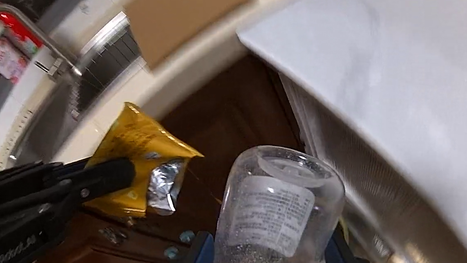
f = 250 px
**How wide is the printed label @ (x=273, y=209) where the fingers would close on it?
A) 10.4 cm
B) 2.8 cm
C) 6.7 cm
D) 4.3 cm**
B) 2.8 cm

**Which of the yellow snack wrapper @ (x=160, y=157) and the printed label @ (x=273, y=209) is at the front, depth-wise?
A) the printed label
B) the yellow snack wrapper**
A) the printed label

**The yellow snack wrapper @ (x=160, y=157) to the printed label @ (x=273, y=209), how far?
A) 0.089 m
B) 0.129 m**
A) 0.089 m

